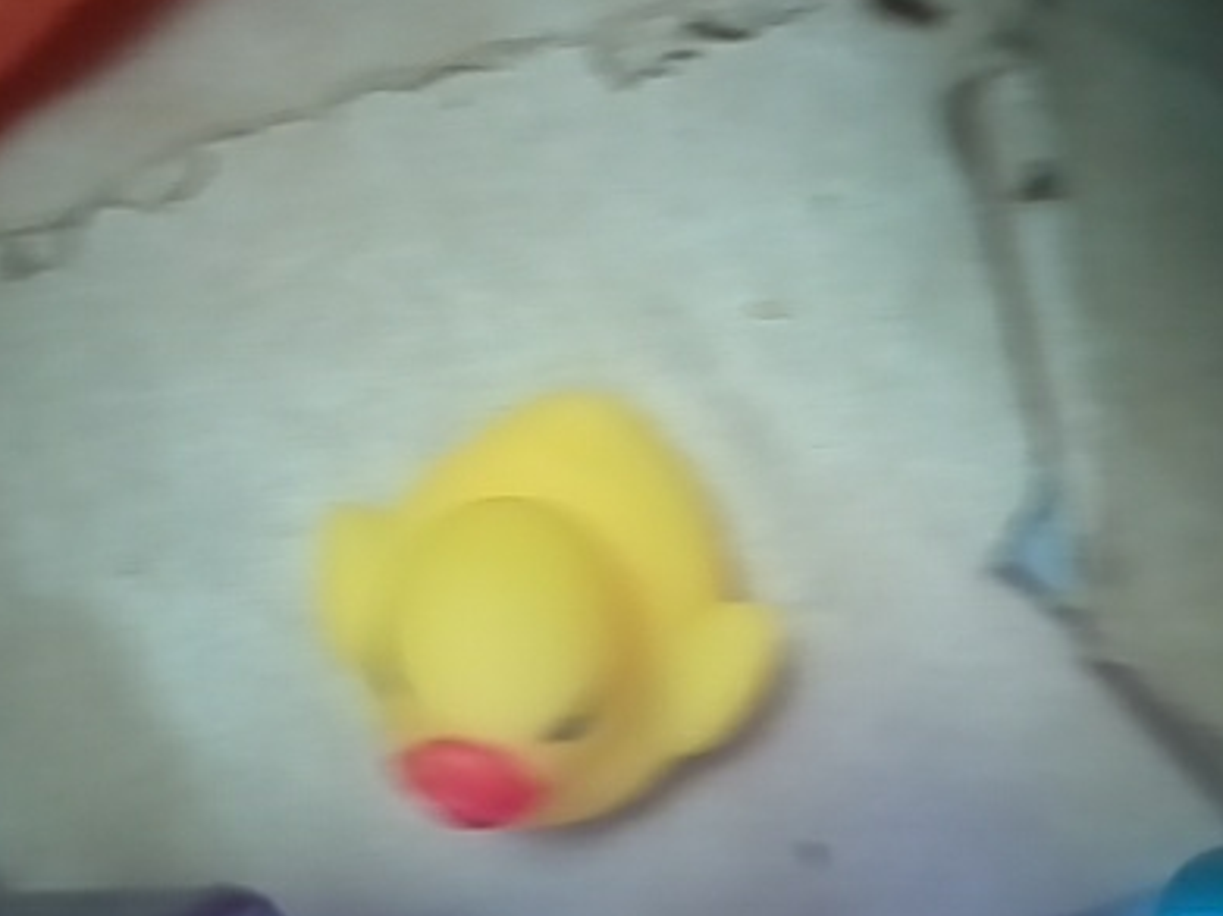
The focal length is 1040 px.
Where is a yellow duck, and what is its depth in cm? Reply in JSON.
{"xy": [544, 628], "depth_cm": 7.6}
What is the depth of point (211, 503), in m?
0.09
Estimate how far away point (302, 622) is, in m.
0.09
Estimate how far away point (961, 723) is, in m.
0.09
